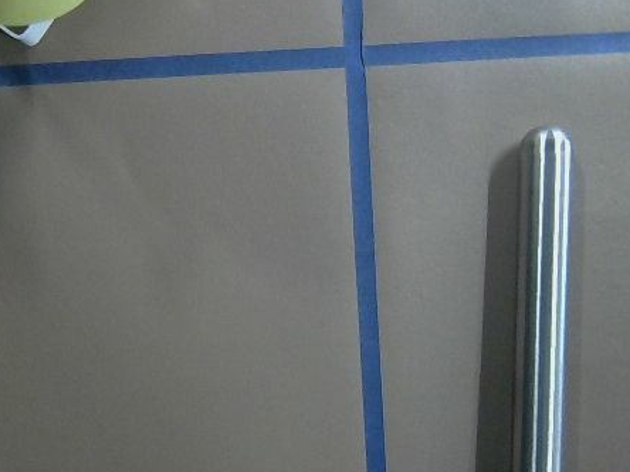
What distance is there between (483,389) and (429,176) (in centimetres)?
11.1

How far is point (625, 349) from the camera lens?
13.19 inches

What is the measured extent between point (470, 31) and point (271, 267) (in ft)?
0.489

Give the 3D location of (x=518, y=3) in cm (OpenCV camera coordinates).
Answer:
(9.8, -11.2, 32.9)

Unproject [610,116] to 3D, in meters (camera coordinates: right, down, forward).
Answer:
(0.145, -0.058, 0.333)

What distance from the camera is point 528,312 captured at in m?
0.317

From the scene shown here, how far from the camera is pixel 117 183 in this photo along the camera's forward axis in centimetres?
32.0

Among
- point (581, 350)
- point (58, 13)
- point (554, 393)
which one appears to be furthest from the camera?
point (581, 350)

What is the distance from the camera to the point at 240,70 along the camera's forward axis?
0.323m

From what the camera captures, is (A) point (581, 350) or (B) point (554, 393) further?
(A) point (581, 350)

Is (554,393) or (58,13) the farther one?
(554,393)

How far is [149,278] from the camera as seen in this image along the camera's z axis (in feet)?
1.056

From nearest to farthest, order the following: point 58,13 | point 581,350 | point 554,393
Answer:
point 58,13, point 554,393, point 581,350

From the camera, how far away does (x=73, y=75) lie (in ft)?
1.045

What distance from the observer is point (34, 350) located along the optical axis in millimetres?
319

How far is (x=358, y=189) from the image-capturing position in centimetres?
32.7

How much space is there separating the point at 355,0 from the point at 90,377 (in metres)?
0.225

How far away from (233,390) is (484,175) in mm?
164

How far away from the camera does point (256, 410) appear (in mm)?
325

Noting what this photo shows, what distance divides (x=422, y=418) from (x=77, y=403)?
0.567 ft

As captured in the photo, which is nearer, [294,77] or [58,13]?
[58,13]

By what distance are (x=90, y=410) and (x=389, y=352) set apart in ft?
0.499

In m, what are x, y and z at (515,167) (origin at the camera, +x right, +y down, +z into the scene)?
(0.099, -0.033, 0.330)
